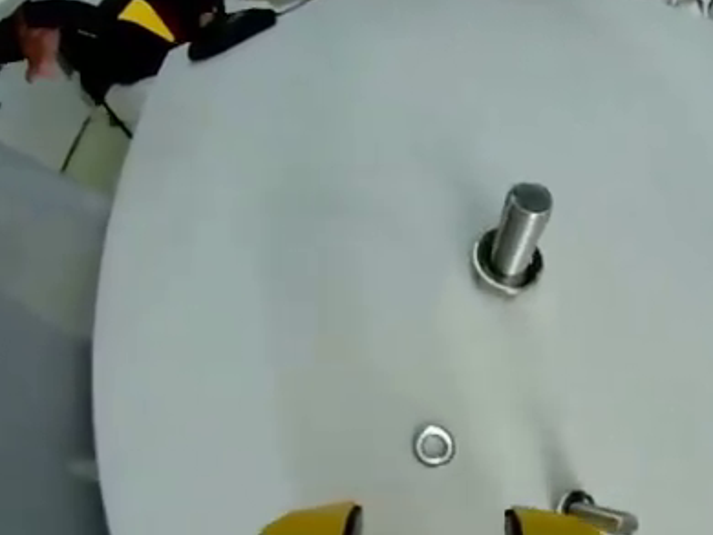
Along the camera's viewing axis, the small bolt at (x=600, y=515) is 96 mm out.
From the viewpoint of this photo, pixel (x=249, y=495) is 161 mm away.
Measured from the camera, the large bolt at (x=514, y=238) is 154 mm away.
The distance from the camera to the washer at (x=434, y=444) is 159 mm.
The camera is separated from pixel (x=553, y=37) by 316 mm.
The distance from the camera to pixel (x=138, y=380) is 203 mm.
